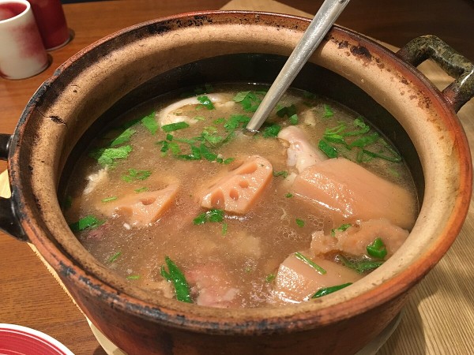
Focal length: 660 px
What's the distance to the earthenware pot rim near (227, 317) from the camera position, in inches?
~12.6 in
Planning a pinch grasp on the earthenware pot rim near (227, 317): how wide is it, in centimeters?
~22.1 cm
